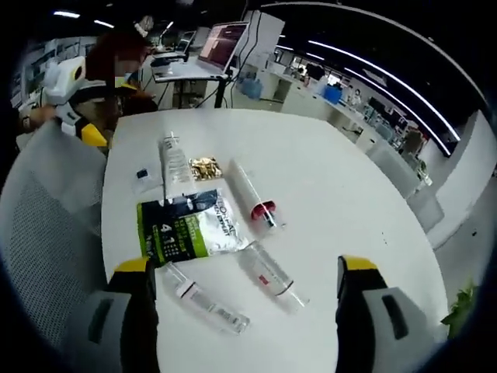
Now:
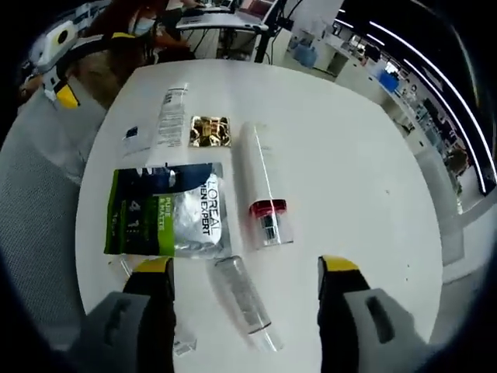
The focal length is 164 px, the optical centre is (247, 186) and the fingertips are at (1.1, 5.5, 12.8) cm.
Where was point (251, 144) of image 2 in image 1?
[241, 172]
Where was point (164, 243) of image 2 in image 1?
[198, 249]
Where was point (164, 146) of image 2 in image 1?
[177, 181]
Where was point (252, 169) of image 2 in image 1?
[245, 187]
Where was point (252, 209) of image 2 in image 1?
[254, 213]
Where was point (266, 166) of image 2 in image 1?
[253, 184]
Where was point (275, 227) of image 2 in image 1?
[271, 219]
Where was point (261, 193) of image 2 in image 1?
[257, 200]
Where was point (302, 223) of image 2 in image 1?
[290, 212]
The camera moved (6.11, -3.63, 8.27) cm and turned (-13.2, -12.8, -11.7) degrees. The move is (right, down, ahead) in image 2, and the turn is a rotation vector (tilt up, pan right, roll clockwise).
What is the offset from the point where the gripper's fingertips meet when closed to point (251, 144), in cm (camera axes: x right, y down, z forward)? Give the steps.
Same point in image 1: (241, 172)
Lens distortion: small
With the camera's turn undone = (241, 172) rotated by (13.2, 12.8, 11.7) degrees = (286, 135)
Disparity in x = 286 − 251 = 35 px
Pixels from centre = 286 − 247 = 39 px
Depth = (focal length × move right − pixels from centre × move ahead) ÷ disparity = (164 × 6.11 − 39 × 8.27) ÷ 35 = (1002.04 − 322.53) ÷ 35 = 679.51 ÷ 35 = 19.4 cm
Right of the camera = (x − centre x) × depth ÷ focal length = (251 − 247) × 19.4 ÷ 164 = 0.5 cm
Down from the camera = (y − centre y) × depth ÷ focal length = (144 − 186) × 19.4 ÷ 164 = -5.0 cm
Offset = (right, down, depth) − fingertips = (0.5, -5.0, 19.4) − (1.1, 5.5, 12.8) = (-0.6, -10.5, 6.6) cm
Between the fingers? no
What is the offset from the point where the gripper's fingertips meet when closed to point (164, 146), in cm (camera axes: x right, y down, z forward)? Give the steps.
Same point in image 1: (177, 181)
Lens distortion: too large to triangulate
Depth ≈ 19.6 cm
Right of the camera ≈ -11.2 cm
Down from the camera ≈ -5.4 cm
Offset = (right, down, depth) − fingertips = (-11.2, -5.4, 19.6) − (1.1, 5.5, 12.8) = (-12.3, -10.9, 6.8) cm
Between the fingers? no
